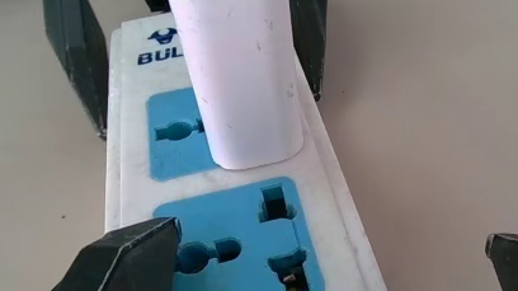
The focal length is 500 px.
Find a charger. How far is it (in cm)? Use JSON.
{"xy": [235, 33], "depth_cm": 10.2}
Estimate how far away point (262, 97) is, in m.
0.112
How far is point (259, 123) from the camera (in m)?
0.117
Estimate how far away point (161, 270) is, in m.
0.090
